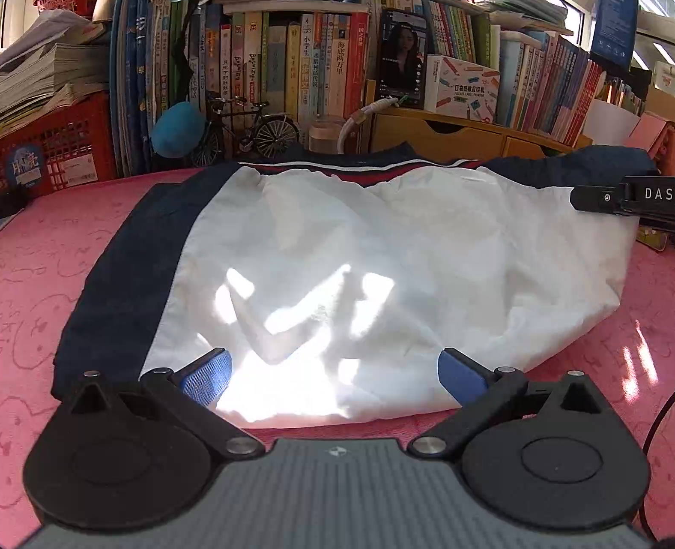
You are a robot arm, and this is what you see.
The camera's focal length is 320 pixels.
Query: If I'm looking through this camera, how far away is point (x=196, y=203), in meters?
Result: Depth: 0.222 meters.
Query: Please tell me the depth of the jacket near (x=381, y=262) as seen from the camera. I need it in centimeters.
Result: 20.3 centimeters or so.
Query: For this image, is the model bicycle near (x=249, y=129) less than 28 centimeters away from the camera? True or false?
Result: false
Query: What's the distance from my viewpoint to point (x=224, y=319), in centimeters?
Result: I'd say 16.5 centimeters.
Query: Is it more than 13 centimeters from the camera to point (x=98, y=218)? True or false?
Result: true
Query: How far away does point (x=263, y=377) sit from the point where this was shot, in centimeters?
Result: It's roughly 14.8 centimeters from the lens.
